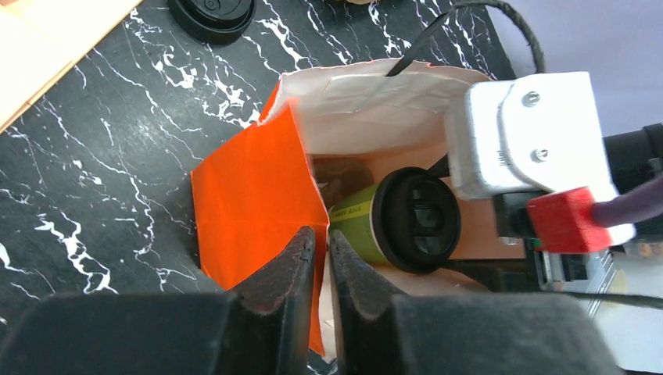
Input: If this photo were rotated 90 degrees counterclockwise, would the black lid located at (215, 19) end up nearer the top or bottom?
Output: bottom
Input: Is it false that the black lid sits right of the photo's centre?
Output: yes
